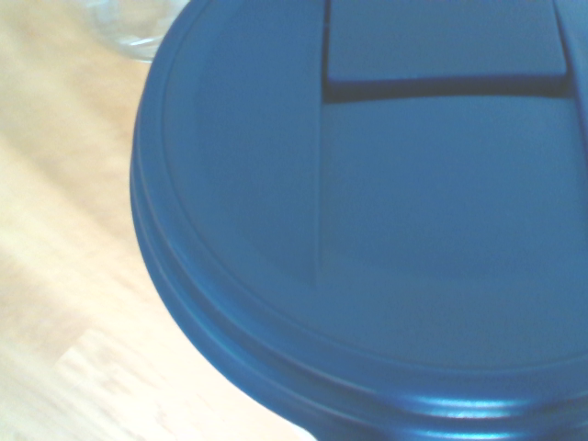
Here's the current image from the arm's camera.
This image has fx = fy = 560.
(1) Find the depth of the point at 43,401. Answer in centimeters. Format: JSON
Solution: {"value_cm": 39.0}
(2) i need the depth for the point at 77,220
Answer in centimeters. Format: JSON
Solution: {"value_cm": 40.4}
(3) From the camera, how far is the point at 116,379? Answer in centimeters. Format: JSON
Solution: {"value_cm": 39.3}
(4) If I'm looking through this camera, how far away is the point at 36,174? Answer in centimeters. Format: JSON
Solution: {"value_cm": 40.3}
(5) How much distance separates the camera from the point at 186,393? Answer in centimeters. Format: JSON
Solution: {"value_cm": 39.4}
(6) the point at 97,82 further than 90 centimeters from cam
Format: JSON
Solution: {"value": false}
